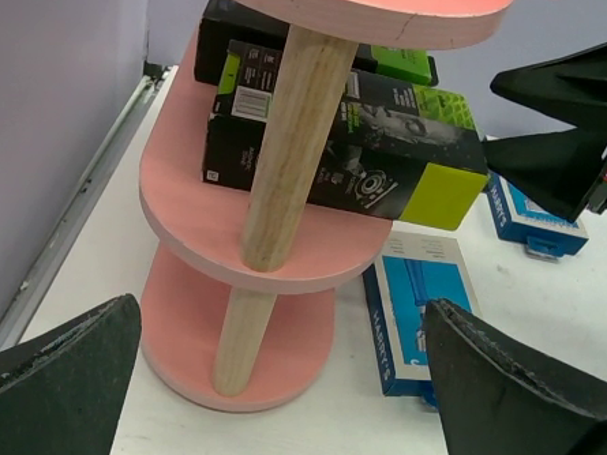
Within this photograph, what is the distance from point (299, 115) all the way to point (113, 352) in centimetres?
14.5

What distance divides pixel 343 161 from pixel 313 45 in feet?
0.421

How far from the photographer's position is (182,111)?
16.04 inches

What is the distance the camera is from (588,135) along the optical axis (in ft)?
1.227

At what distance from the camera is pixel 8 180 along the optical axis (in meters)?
0.457

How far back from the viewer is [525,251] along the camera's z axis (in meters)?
0.695

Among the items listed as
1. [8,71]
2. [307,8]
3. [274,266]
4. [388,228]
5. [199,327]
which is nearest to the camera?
[307,8]

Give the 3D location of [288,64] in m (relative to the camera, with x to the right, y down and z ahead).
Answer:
(-0.006, -0.069, 0.229)

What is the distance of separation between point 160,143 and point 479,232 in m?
0.467

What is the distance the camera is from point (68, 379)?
0.333 ft

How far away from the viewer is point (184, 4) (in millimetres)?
749

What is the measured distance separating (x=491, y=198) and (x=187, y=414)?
508mm

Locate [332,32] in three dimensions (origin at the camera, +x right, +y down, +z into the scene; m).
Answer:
(0.011, -0.075, 0.208)

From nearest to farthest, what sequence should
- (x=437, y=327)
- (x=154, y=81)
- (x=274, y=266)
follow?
(x=437, y=327), (x=274, y=266), (x=154, y=81)

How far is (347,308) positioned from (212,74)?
0.271m

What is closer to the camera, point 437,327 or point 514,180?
point 437,327

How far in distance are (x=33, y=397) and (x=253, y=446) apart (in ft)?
1.249

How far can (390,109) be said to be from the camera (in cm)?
36.8

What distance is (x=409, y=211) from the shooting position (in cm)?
36.4

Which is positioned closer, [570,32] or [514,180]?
[514,180]

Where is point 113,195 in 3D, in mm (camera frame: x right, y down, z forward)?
(-212, -36, 600)

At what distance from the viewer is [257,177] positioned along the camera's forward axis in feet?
0.906

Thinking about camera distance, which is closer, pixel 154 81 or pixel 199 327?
pixel 199 327
